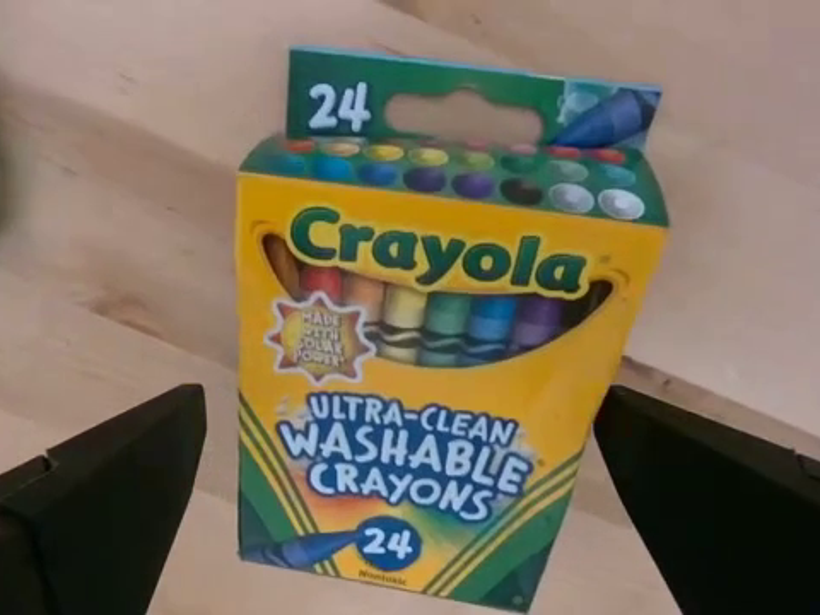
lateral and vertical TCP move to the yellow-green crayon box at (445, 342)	0.3cm to the right, then 1.7cm up.
